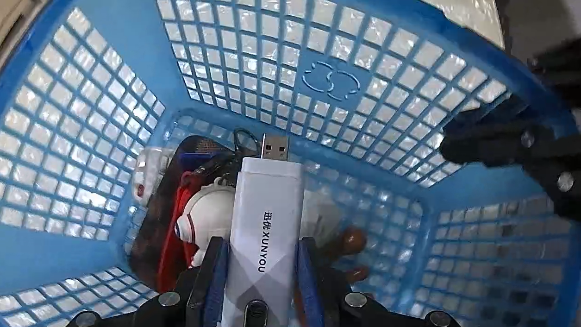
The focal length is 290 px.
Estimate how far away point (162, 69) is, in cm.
16.9
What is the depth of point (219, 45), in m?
0.141
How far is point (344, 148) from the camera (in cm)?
19.0
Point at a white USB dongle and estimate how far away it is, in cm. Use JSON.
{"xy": [268, 201], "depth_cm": 12.1}
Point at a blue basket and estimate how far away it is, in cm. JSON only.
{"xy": [330, 57], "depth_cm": 11.8}
